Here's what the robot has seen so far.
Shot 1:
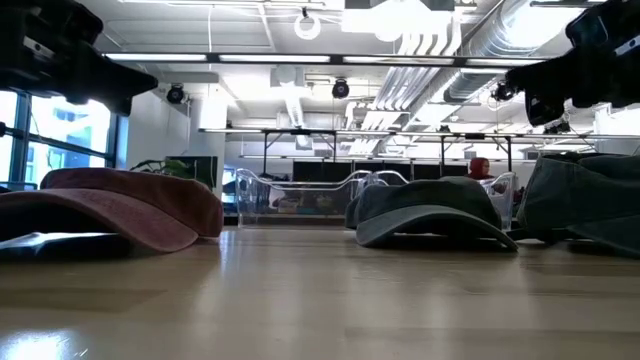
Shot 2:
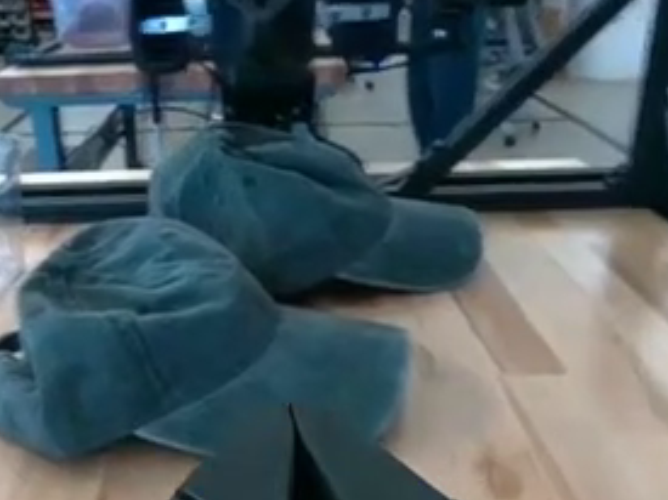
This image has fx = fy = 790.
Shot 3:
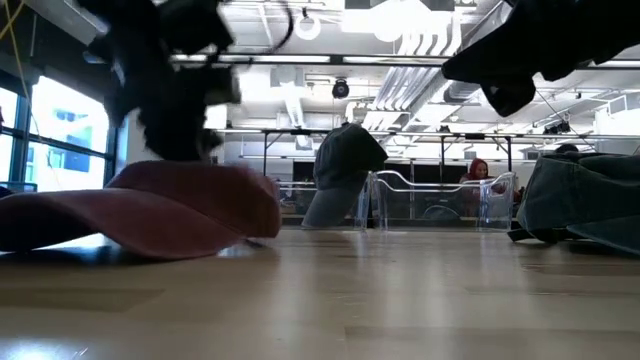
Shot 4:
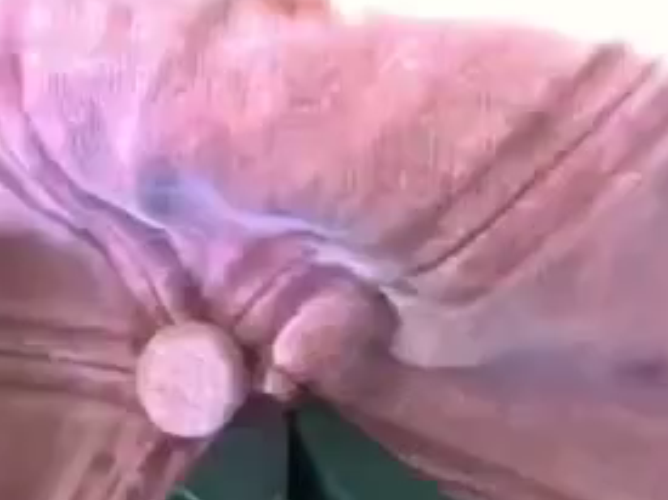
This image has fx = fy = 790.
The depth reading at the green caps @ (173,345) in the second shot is 39.8 centimetres.
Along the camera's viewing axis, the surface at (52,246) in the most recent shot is 12.5 centimetres out.
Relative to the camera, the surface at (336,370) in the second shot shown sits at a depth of 42.7 centimetres.
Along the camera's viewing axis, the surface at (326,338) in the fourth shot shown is 11.9 centimetres out.
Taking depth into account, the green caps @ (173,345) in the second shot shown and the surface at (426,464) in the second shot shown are 14.0 centimetres apart.
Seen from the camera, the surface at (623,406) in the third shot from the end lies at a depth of 44.5 centimetres.
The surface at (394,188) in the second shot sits 74.7 centimetres from the camera.
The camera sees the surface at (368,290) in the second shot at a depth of 58.2 centimetres.
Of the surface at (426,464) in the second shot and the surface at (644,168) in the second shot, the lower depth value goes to the surface at (426,464) in the second shot.
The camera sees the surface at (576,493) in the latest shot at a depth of 12.6 centimetres.
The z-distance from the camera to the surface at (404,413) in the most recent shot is 12.2 centimetres.
